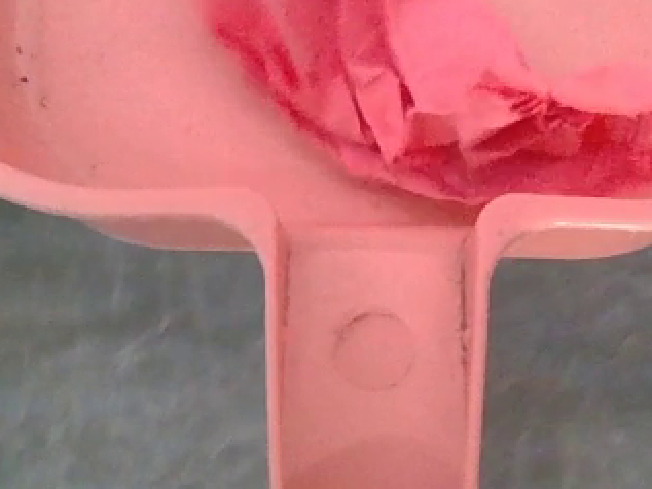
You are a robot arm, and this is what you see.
Operator: distance the spot at (342, 313) and the scraps near (402, 70)
Robot: Around 5.3 cm
Operator: Which is farther from the spot the photo was taken from, the spot at (291, 325) or the scraps near (402, 70)?
Robot: The scraps near (402, 70)
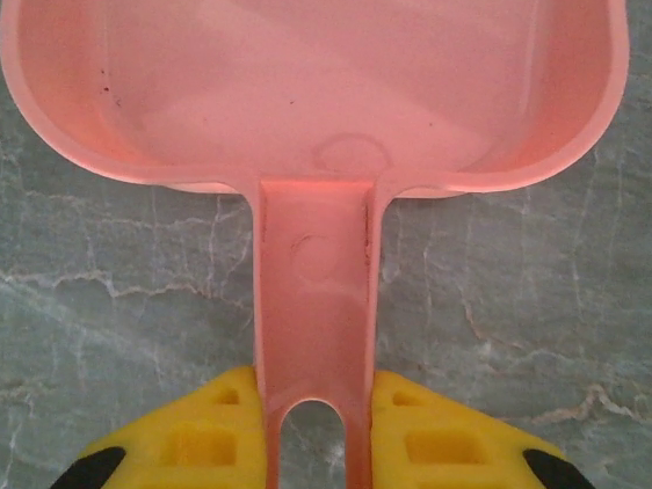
Operator: distance the dustpan near (318, 71) and the spot at (310, 214)
Robot: Around 5.5 cm
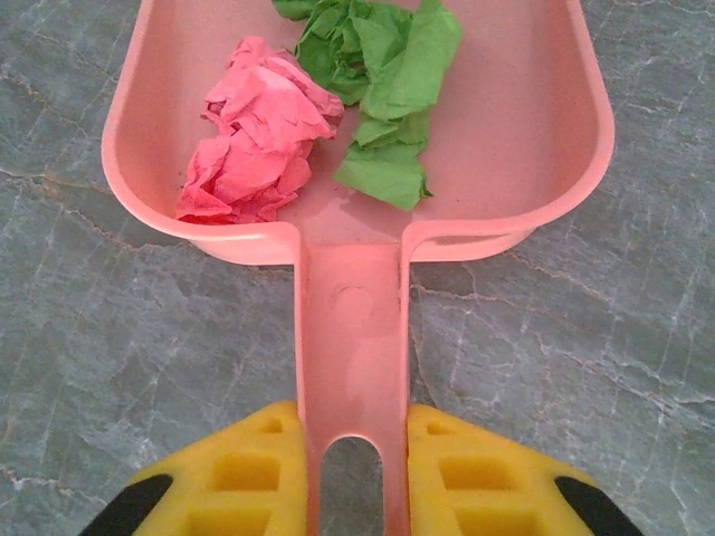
Operator: distance the spot at (163, 115) and the dustpan near (520, 168)
Robot: Around 11.5 cm
